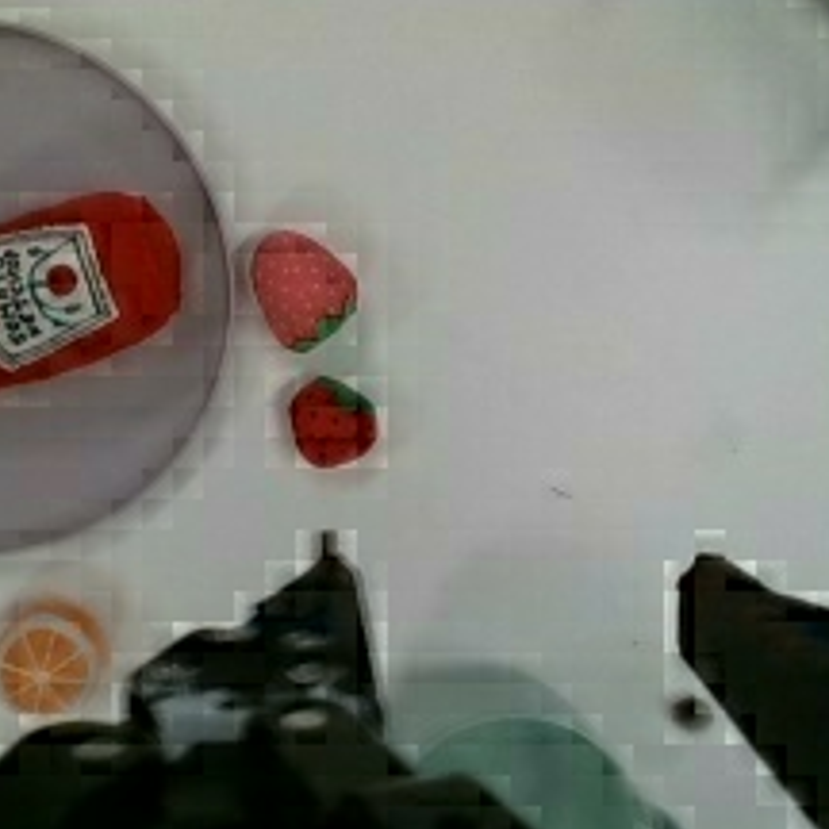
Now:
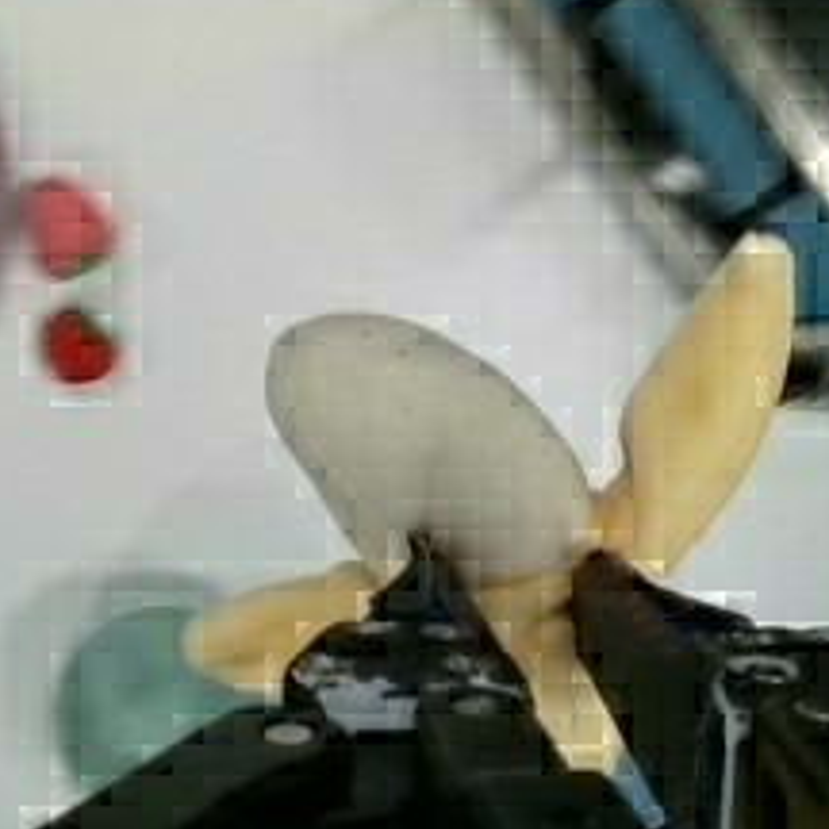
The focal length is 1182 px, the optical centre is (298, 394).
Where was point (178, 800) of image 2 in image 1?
on the gripper
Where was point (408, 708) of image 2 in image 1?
on the gripper
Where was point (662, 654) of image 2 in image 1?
on the gripper
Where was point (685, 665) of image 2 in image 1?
on the gripper
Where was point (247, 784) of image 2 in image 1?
on the gripper
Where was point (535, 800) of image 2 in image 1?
on the gripper
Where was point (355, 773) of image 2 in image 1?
on the gripper
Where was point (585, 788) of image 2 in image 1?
on the gripper
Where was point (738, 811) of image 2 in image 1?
on the gripper
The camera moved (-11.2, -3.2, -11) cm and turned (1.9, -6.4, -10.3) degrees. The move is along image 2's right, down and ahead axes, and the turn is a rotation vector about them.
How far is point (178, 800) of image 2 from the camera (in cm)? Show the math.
Match in image 1: it moves with the camera, so can't triangulate
Depth ~ 9.8 cm
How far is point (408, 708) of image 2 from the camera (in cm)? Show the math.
Match in image 1: it moves with the camera, so can't triangulate
Depth ~ 11.4 cm
